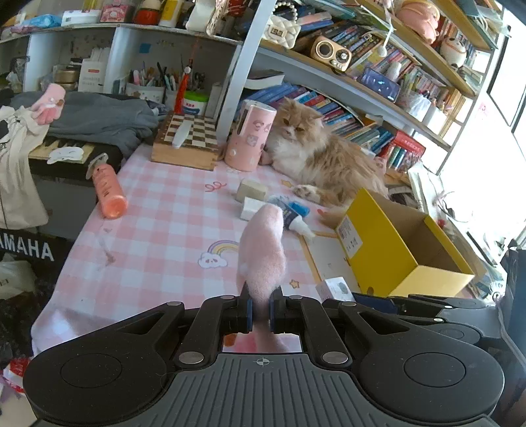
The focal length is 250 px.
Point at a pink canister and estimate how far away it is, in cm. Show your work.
Pixel: (247, 140)
Opposite edges: (233, 130), (265, 142)
Size in pixels = √((265 − 233)² + (142 − 130)²) = 34 px
Physical size ≈ 7.9 cm
Depth = focal length × physical size / size in pixels = 250 × 7.9 / 34 = 58.1 cm
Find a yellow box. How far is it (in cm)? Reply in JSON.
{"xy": [398, 252], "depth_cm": 33.2}
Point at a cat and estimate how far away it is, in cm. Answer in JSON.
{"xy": [329, 166], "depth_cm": 59.9}
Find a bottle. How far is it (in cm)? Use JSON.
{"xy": [112, 200], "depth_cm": 30.1}
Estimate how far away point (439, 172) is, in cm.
88.8
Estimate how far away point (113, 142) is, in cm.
43.2
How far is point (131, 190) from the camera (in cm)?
38.6
